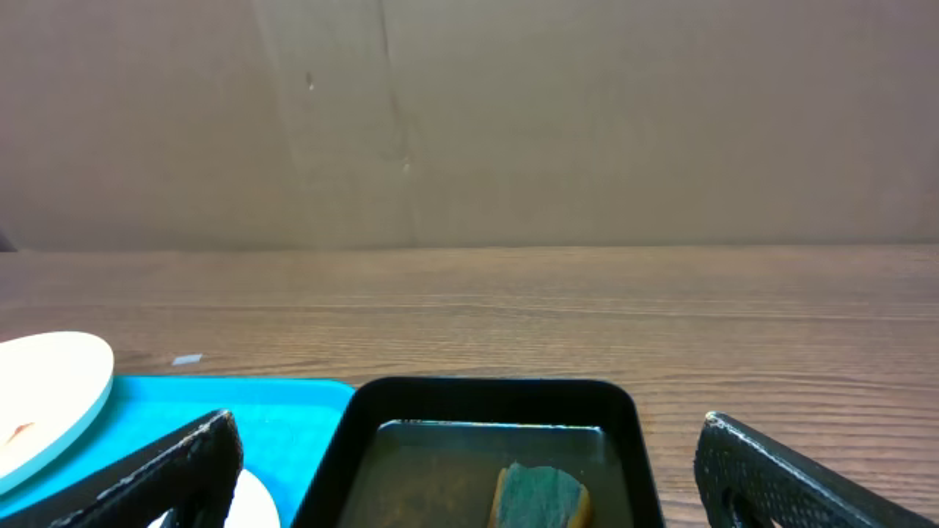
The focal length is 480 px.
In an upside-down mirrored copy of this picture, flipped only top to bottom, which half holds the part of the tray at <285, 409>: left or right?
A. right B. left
B
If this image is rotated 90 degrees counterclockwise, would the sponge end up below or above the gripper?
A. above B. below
A
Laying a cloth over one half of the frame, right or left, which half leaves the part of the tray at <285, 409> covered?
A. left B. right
A
